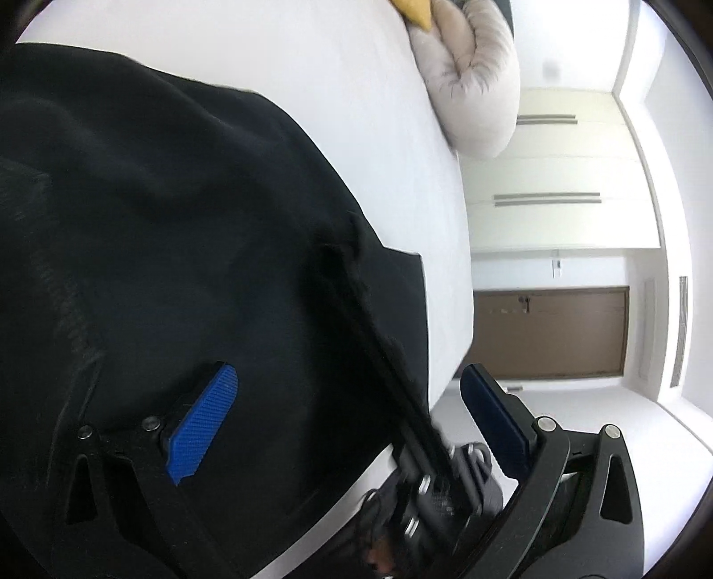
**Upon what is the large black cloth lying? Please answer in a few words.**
On a white surface.

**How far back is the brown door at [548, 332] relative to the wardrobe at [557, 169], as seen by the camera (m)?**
0.27 m.

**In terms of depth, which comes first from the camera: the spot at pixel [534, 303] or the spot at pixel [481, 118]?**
The spot at pixel [481, 118].

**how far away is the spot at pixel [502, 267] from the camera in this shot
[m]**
2.12 m.

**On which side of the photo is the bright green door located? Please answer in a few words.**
The door is brown; it is on the right.

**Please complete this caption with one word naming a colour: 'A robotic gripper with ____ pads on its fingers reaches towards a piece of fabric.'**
Blue

